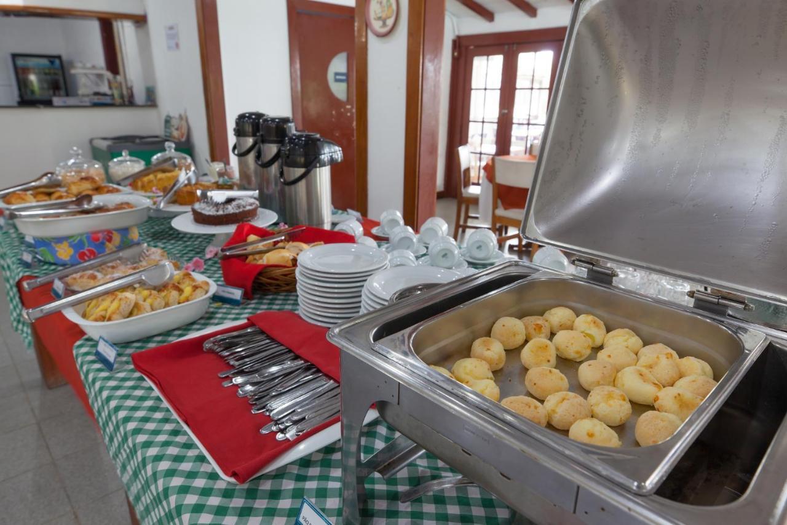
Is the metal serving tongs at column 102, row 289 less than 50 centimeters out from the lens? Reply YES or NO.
NO
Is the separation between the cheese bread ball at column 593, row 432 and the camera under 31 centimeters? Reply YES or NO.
NO
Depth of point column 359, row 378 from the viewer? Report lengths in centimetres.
about 62.4 centimeters
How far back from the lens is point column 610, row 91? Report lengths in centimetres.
about 84.3 centimeters
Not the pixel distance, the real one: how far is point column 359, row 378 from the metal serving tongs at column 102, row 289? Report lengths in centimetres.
about 64.2 centimeters
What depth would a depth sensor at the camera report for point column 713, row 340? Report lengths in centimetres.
about 73.4 centimeters
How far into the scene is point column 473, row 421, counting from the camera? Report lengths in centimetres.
about 53.6 centimeters
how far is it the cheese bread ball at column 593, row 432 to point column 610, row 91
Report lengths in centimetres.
about 49.5 centimeters
